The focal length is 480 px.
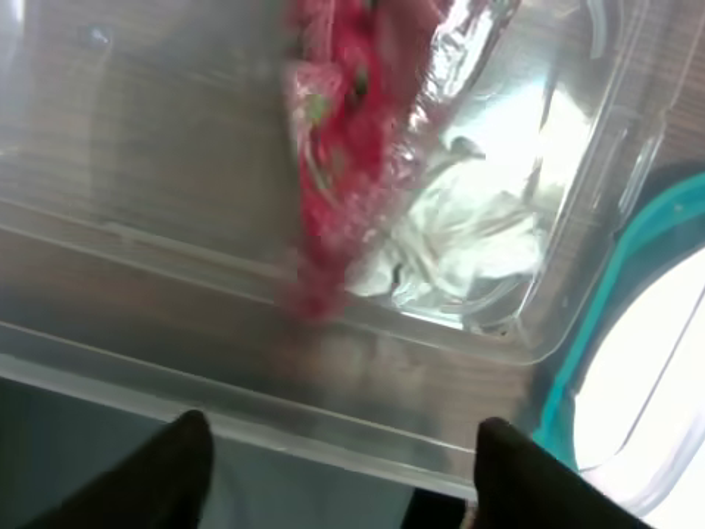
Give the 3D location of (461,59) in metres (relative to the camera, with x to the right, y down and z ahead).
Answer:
(0.044, -0.083, 0.195)

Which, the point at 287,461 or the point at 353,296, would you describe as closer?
the point at 353,296

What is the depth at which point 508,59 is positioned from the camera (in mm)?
195

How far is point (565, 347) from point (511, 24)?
142 mm

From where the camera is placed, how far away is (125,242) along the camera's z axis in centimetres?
21.9

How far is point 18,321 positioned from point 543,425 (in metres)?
0.261

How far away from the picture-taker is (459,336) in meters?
0.226

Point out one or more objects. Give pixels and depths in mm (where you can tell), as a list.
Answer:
- crinkled red wrapper (331,162)
- crumpled white napkin (464,242): 168 mm

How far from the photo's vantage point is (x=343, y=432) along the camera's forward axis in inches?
9.49

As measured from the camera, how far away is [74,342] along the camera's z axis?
0.232m

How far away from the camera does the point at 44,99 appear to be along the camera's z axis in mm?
204

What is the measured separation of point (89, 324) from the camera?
0.755 feet

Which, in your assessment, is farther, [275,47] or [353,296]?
[353,296]

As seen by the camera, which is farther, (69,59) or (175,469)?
(69,59)

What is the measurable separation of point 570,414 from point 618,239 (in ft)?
0.277

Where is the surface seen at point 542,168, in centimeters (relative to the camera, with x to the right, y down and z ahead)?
(8.1, -4.1, 20.5)

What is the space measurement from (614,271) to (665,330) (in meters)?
0.039

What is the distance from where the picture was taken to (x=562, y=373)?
0.734ft
